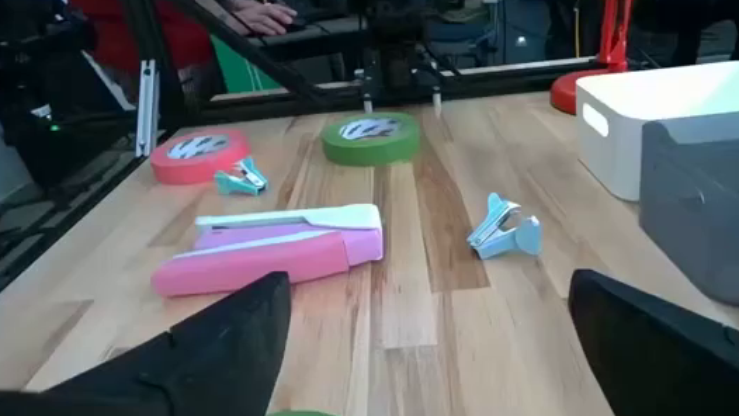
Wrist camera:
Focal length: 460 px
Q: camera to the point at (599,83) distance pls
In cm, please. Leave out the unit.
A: 47.3
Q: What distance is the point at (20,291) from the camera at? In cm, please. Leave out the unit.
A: 39.9
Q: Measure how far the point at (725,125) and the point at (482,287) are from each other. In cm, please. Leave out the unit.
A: 25.1
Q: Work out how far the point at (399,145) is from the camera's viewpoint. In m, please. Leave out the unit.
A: 0.538
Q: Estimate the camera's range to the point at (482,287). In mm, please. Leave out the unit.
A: 329
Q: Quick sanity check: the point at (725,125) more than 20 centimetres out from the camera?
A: yes
